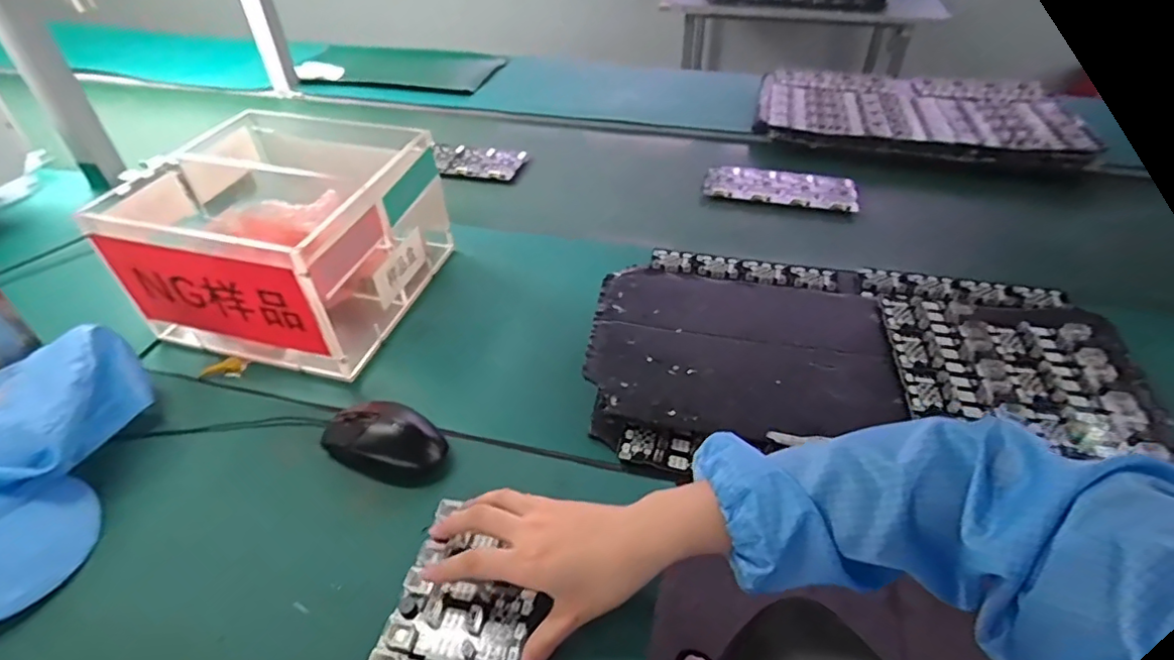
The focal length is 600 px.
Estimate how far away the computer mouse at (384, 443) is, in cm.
52.6
